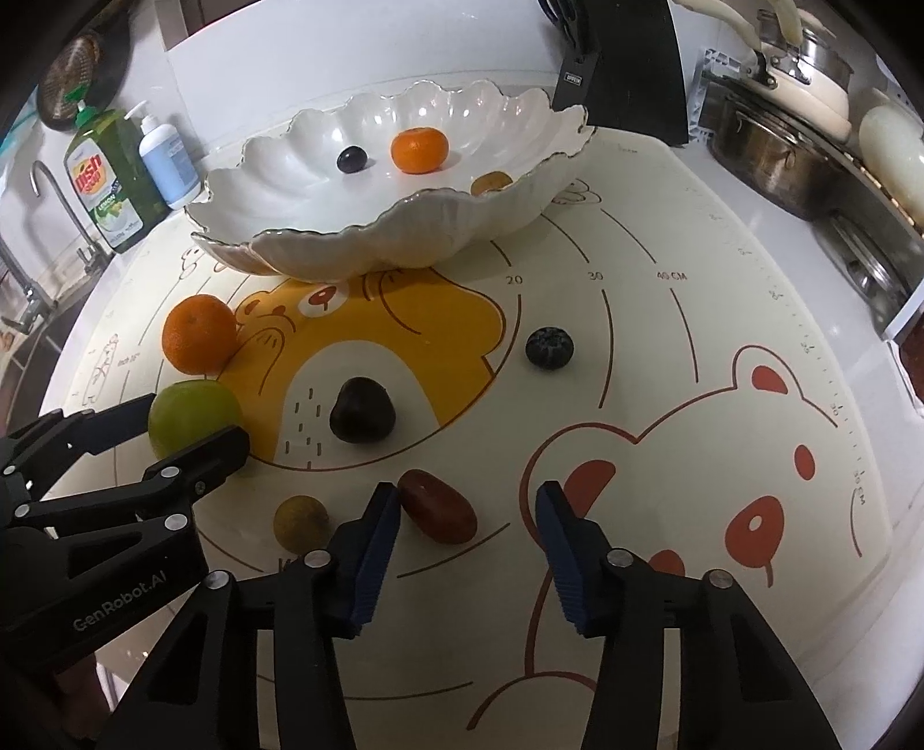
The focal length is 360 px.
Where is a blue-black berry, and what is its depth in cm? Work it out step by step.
Pixel: (550, 347)
Edge pixels: (528, 338), (571, 357)
Span in the image = √((571 − 528)² + (357 − 338)²) = 47 px
Actual span ≈ 2.1 cm
Depth = focal length × actual span / span in the image = 360 × 2.1 / 47 = 16.1 cm
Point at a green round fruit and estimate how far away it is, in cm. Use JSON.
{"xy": [190, 409], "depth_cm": 11.4}
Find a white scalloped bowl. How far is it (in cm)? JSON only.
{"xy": [283, 212], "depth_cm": 23.1}
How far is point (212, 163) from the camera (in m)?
0.328
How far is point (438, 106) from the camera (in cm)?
25.2
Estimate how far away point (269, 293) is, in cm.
20.0
